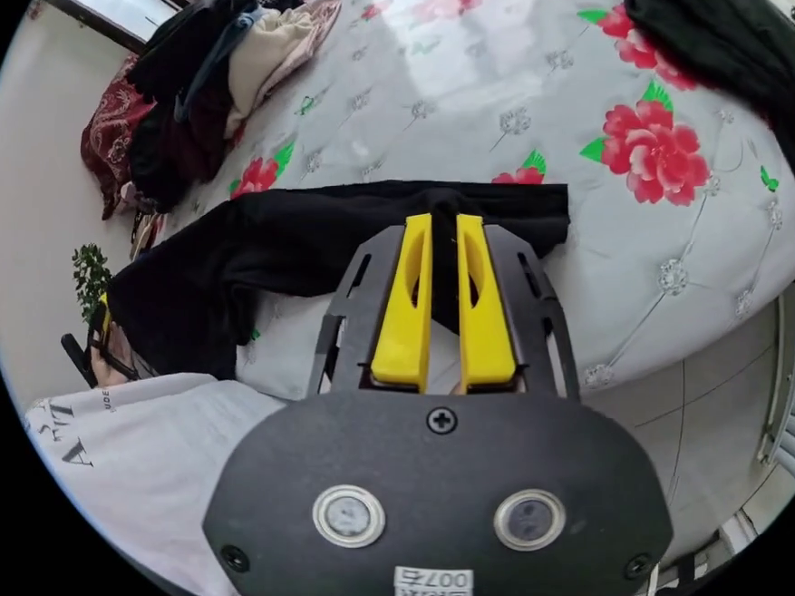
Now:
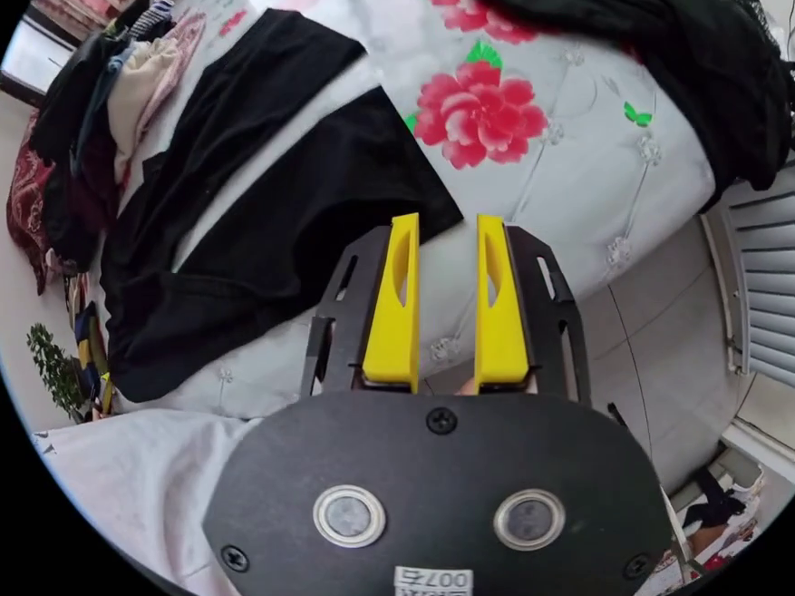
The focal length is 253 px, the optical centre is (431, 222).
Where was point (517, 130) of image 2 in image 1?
[687, 175]
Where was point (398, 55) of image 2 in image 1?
[581, 77]
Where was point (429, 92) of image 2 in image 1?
[613, 120]
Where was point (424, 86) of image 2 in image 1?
[608, 114]
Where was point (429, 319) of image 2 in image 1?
[592, 344]
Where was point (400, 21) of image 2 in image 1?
[575, 42]
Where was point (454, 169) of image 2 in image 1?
[636, 202]
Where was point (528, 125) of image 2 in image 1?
[695, 173]
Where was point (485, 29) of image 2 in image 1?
[656, 70]
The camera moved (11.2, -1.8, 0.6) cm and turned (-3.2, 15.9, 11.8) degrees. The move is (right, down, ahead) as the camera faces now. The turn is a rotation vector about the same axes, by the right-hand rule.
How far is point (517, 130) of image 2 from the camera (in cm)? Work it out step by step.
Match in image 1: (687, 175)
Lens distortion: too large to triangulate
Depth ≈ 24.8 cm
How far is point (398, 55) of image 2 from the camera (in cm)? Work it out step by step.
Match in image 1: (581, 77)
Lens distortion: too large to triangulate
Depth ≈ 28.2 cm
